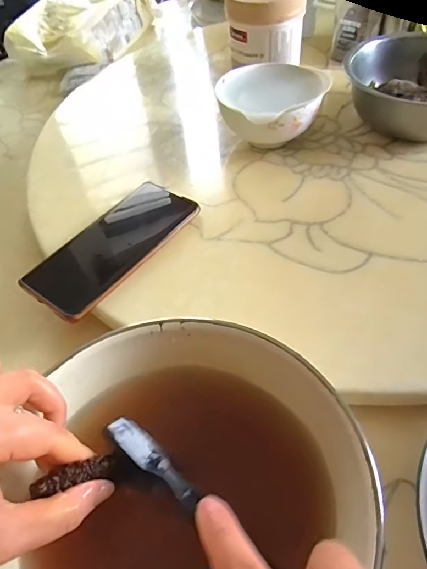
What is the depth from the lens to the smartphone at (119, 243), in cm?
38.6
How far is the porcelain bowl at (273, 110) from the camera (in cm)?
45.3
